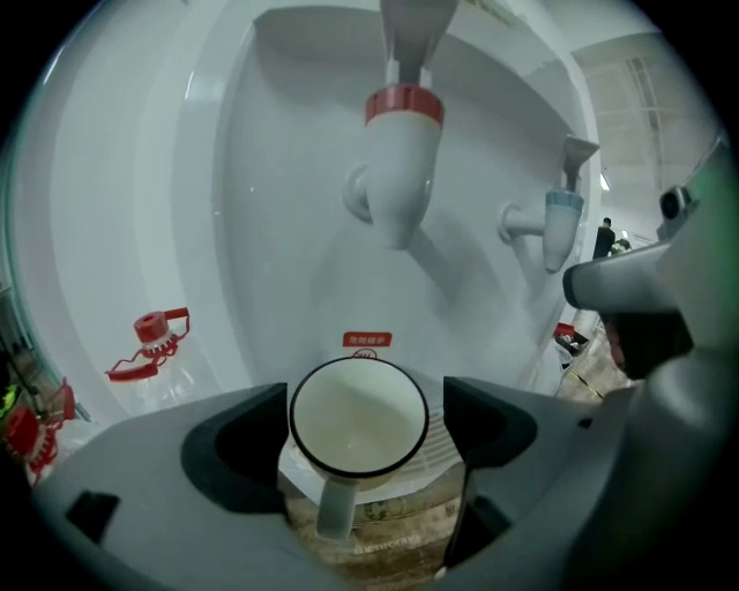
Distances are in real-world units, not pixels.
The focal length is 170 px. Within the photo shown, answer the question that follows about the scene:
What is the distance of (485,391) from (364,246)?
0.094m

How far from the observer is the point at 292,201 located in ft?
0.243

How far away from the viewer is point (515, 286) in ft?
0.417

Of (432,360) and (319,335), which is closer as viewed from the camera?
(319,335)

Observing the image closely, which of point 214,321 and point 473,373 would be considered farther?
point 473,373

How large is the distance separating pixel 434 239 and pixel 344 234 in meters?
0.053

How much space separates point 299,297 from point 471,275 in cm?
11.4

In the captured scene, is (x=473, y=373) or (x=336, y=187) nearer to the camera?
(x=336, y=187)

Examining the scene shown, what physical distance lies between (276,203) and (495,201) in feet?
0.448

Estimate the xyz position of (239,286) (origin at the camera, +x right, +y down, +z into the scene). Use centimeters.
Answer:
(-7.1, -0.5, 8.2)

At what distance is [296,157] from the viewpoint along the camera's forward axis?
65 mm

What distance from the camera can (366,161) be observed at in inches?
2.88

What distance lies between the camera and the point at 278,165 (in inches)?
2.56

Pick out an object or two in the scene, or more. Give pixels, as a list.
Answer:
- red tap (400, 150)
- drip tray (446, 436)

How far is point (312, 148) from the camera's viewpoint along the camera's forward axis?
6.5 centimetres

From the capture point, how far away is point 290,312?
0.093 m

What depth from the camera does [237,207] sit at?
0.068 metres

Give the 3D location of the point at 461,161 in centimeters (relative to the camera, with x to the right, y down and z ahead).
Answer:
(5.5, -8.1, 8.2)
